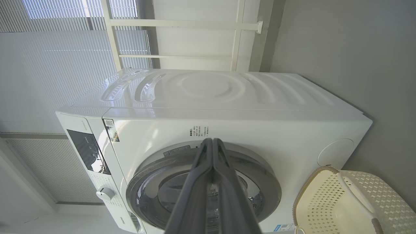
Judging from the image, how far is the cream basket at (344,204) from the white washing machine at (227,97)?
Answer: 50.0 cm
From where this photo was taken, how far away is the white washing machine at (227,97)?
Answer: 44.8 cm
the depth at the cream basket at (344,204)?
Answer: 47.3 cm
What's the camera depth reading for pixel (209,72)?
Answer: 64.1 cm
